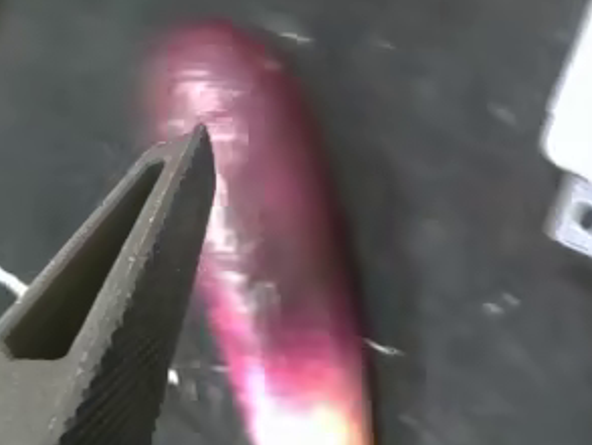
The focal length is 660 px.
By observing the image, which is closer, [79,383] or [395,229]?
[79,383]

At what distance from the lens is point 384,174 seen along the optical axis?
193mm

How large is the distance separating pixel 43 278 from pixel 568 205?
139mm

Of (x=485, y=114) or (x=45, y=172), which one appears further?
(x=45, y=172)

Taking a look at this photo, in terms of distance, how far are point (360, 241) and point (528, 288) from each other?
0.166 feet

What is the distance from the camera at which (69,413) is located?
0.081 meters

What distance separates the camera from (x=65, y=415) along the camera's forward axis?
8.0cm

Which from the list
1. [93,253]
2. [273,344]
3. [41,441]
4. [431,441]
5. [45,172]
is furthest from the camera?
[45,172]

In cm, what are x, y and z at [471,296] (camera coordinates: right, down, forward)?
(5.2, 2.1, 18.8)

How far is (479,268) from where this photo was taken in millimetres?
187

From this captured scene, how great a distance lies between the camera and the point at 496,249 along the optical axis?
0.185m

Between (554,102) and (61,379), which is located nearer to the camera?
(61,379)

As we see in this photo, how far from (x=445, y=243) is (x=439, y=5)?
7.1cm

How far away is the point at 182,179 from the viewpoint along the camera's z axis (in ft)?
0.392

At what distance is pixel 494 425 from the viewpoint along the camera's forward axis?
0.613ft

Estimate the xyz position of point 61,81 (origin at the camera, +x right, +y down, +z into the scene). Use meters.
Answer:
(-0.074, -0.045, 0.220)

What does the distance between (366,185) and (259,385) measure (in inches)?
2.54

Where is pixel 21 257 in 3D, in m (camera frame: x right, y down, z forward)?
(-0.086, 0.011, 0.225)

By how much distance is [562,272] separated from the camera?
0.180 m

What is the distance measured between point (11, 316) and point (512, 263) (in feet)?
0.440

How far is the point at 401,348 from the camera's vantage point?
0.635 ft

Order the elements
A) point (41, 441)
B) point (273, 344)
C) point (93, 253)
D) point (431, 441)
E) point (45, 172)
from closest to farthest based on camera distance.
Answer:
point (41, 441), point (93, 253), point (273, 344), point (431, 441), point (45, 172)

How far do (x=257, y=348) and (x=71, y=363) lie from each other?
0.087 meters
